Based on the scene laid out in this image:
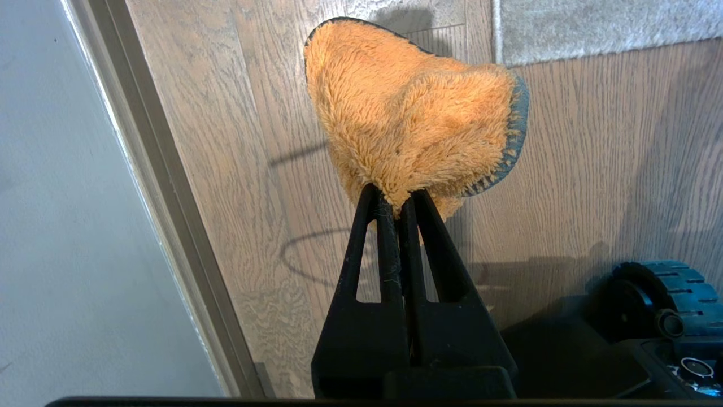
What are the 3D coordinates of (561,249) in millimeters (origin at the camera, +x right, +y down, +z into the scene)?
(279, 55, 513)

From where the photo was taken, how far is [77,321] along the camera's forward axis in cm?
32.9

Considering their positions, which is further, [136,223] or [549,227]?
[549,227]

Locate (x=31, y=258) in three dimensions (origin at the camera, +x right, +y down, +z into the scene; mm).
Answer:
(-263, 39, 293)

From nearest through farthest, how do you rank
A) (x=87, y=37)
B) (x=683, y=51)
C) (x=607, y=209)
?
(x=87, y=37)
(x=683, y=51)
(x=607, y=209)

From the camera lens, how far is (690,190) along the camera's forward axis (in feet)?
1.541

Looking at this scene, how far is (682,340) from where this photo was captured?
35.2 cm

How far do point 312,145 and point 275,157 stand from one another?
2.01 inches

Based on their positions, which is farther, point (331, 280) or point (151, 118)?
point (331, 280)

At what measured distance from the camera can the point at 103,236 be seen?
36.5 cm

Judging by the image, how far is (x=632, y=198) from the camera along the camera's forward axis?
477 mm

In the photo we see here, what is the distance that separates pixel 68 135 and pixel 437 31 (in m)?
0.381

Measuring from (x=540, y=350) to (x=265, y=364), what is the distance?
426 millimetres

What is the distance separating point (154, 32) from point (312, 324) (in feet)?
1.462

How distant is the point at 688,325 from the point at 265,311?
533mm

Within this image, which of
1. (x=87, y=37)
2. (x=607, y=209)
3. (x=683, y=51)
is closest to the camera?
(x=87, y=37)

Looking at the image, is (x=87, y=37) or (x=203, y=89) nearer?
(x=87, y=37)

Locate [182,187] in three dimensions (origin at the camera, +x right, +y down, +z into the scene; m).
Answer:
(-0.230, -0.028, 0.472)

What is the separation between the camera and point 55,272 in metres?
0.312

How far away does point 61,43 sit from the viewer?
0.336m

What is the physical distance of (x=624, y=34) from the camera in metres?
0.389

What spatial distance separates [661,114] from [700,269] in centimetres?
24.5

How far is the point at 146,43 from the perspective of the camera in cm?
41.9
